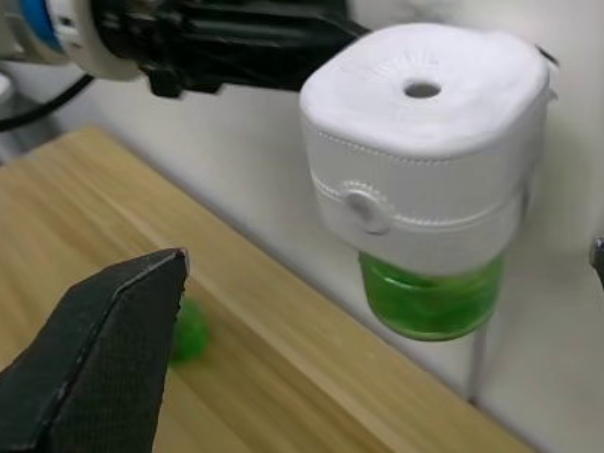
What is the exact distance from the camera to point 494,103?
13.4 cm

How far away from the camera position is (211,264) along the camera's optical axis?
1.539 ft

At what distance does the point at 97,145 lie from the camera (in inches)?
24.57

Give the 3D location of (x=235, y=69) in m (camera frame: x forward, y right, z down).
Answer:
(0.197, -0.022, -0.052)

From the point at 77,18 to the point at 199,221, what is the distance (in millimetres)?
313

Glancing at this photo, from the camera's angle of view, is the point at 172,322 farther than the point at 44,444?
Yes

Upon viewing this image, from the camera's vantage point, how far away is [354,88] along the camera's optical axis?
0.474 ft

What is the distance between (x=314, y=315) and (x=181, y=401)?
10.4 centimetres

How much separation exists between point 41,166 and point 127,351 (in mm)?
592

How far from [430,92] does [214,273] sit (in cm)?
33.8

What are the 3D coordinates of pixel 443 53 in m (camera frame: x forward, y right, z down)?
(0.153, 0.038, -0.046)

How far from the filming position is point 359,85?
14.6cm

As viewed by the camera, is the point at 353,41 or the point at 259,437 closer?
the point at 353,41

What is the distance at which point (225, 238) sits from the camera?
485 mm

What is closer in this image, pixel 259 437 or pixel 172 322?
pixel 172 322

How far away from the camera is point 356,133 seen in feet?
0.436

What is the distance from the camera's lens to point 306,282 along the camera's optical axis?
0.482 metres

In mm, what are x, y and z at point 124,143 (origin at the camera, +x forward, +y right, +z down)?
(637, -189, -88)

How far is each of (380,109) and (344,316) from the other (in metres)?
0.292

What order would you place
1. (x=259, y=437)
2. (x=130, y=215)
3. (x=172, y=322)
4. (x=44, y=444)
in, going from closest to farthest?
(x=44, y=444)
(x=172, y=322)
(x=259, y=437)
(x=130, y=215)

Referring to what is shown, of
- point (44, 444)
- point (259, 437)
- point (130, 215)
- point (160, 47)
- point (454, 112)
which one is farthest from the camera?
point (130, 215)

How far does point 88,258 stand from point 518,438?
356mm

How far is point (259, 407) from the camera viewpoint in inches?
14.77
